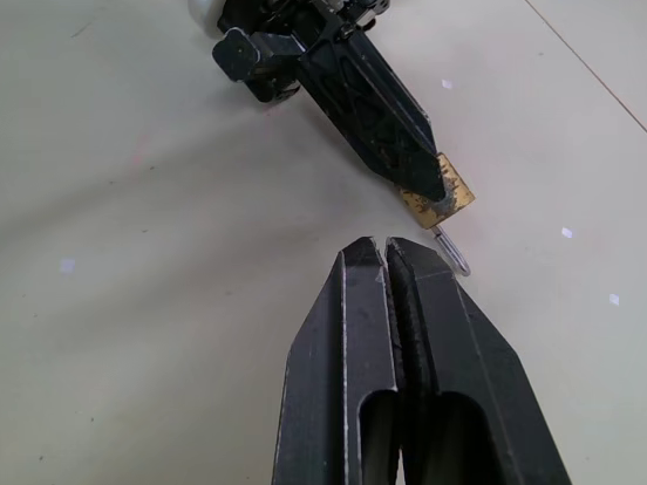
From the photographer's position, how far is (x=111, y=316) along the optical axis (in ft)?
0.474

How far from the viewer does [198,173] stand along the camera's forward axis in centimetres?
17.2

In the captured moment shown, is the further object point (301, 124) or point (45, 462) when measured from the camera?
point (301, 124)

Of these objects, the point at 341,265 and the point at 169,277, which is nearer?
the point at 341,265

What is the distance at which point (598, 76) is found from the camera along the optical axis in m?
0.239

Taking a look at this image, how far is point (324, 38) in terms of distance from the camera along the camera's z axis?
0.153 metres

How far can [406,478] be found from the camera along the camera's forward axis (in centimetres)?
7.0

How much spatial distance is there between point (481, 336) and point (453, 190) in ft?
0.388

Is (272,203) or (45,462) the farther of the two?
(272,203)

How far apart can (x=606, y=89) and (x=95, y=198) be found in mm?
267

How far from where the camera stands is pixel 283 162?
18.4 centimetres

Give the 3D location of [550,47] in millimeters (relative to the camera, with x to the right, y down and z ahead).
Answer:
(126, -109, 255)

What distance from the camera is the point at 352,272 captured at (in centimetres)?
7.9

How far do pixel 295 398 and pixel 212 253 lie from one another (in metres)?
0.107

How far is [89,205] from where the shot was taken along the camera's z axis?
6.12 inches

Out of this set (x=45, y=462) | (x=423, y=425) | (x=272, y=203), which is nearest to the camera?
(x=423, y=425)

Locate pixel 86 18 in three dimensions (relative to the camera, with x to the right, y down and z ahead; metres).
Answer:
(-0.096, -0.091, 0.181)

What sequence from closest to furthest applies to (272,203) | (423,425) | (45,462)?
(423,425) → (45,462) → (272,203)

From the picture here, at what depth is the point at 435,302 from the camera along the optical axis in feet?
0.231

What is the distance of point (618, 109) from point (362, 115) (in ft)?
0.585

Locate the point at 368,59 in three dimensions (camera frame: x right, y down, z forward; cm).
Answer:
(1.5, -6.2, 15.4)
